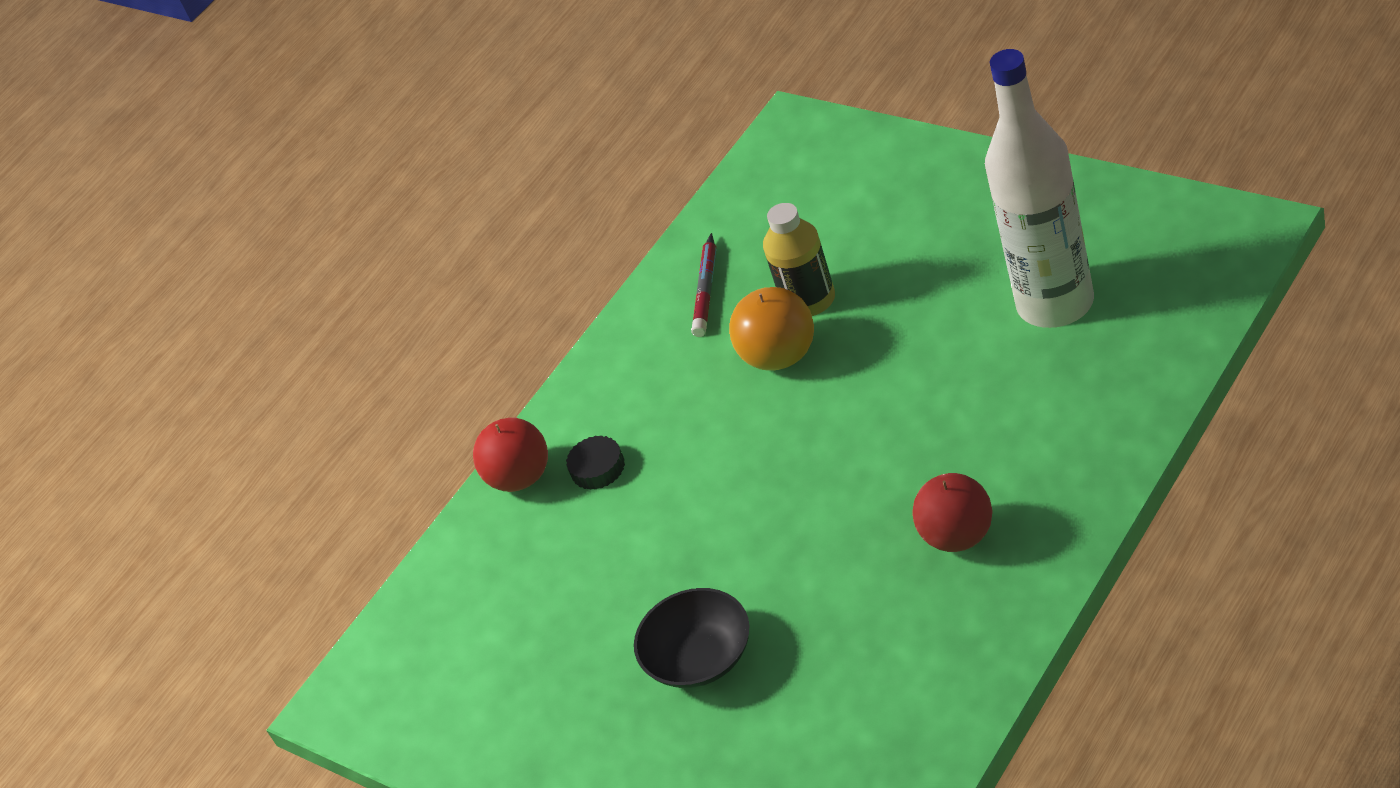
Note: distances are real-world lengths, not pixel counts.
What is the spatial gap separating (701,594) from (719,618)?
0.088ft

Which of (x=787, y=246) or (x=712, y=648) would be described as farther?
(x=787, y=246)

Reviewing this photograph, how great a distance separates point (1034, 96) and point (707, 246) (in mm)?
1419

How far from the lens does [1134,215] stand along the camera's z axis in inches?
88.19

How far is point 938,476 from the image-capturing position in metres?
1.997

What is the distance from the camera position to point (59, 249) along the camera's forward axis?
4010mm

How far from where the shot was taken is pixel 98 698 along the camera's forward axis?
10.671ft

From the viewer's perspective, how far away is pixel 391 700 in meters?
2.060

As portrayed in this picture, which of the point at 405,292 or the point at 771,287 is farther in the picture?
the point at 405,292

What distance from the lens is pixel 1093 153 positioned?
349.8 cm

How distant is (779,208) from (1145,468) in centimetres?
44.4

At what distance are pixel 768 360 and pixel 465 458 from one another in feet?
4.234

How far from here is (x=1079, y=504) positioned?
2.011 meters

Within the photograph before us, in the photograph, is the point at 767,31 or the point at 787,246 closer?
the point at 787,246

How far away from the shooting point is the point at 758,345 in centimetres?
217.1

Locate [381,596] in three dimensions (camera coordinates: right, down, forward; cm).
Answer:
(-30.3, 19.3, 215.0)

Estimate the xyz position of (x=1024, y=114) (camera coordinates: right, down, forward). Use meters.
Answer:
(0.288, -0.248, 2.005)

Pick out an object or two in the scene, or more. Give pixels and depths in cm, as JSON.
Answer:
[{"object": "bowl", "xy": [692, 637], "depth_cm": 201.5}]
